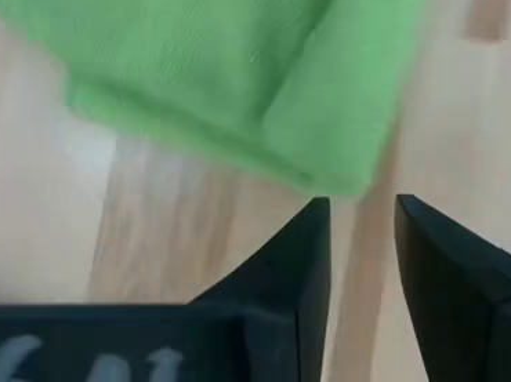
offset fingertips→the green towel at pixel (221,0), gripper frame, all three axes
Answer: The three-part move needed to put the fingertips on the green towel is 4.6 centimetres to the left, 4.7 centimetres up and 7.4 centimetres forward.
